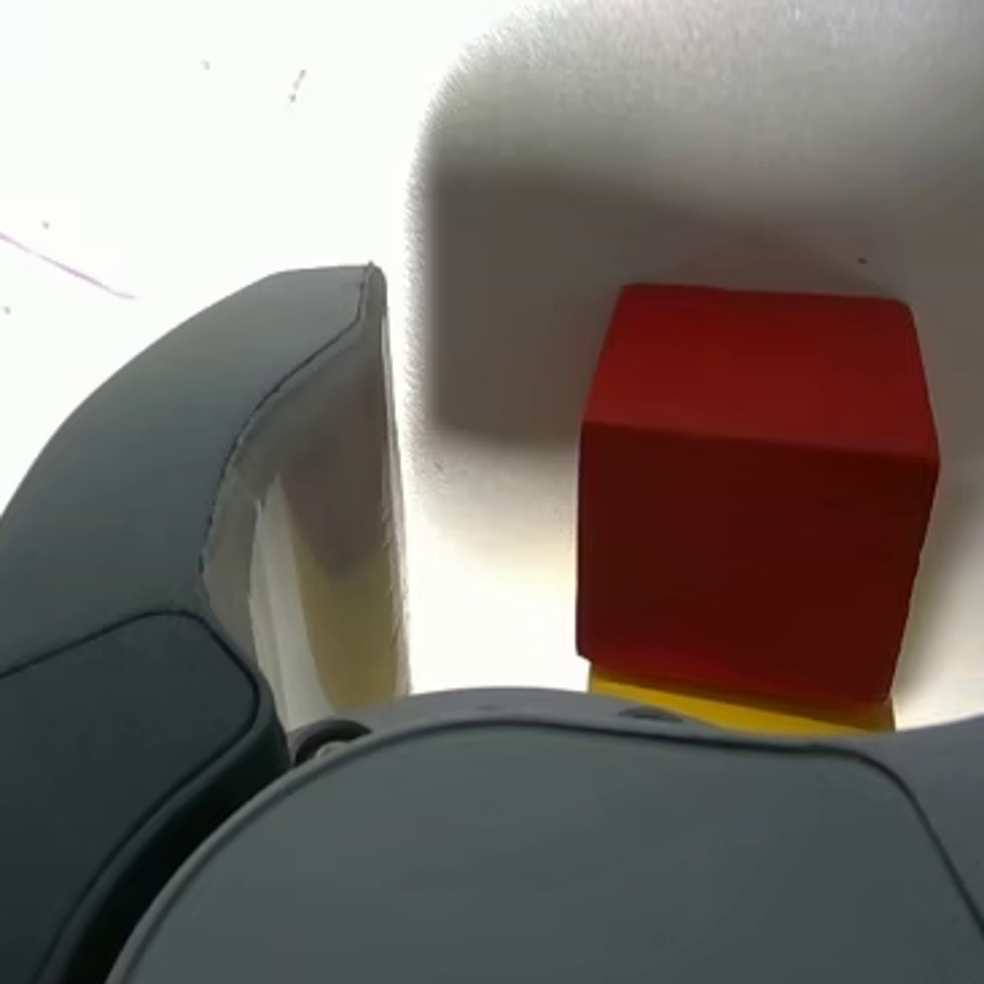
Operator: The red cube: how long, in mm? Spell it out.
Robot: Fifty-seven millimetres
Operator: What gripper opening do I need for the red cube, in mm? Spell it out.
Robot: Forty millimetres
Operator: How far away does the red cube sit from the point where this was shot, in mm? Spell it out.
Robot: One hundred twenty-four millimetres
